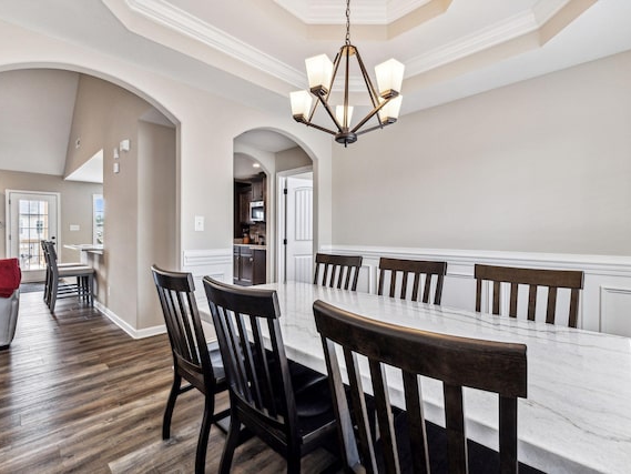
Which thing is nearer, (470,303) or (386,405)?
(386,405)

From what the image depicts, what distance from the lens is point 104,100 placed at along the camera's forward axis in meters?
4.29

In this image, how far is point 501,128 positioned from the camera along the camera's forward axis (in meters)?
2.67

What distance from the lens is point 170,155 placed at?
144 inches

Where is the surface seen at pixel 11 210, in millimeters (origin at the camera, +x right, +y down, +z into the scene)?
(-6369, -558, 6716)

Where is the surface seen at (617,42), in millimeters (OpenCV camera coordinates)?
(1902, -1224, 2041)

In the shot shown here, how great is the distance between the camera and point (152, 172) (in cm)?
350

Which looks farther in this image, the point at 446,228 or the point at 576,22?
the point at 446,228

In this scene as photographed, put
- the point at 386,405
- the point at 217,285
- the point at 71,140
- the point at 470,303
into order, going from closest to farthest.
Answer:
the point at 386,405
the point at 217,285
the point at 470,303
the point at 71,140

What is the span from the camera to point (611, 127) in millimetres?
2194

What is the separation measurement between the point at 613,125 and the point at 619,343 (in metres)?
1.74

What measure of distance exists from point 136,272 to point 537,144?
12.7ft

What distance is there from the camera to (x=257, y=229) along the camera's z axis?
7.38 metres

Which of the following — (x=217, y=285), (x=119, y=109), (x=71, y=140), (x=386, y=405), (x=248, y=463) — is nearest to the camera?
(x=386, y=405)

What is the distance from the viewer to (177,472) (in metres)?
1.52

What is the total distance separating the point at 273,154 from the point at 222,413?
411cm

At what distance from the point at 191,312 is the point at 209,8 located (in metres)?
1.88

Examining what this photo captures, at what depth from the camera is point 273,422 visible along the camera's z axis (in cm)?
110

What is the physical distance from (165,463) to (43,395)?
128cm

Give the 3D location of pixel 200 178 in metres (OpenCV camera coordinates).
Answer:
(-0.99, -0.51, 2.77)

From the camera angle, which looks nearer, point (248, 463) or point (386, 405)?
point (386, 405)

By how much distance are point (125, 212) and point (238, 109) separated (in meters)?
1.83

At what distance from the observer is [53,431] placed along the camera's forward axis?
1.81m
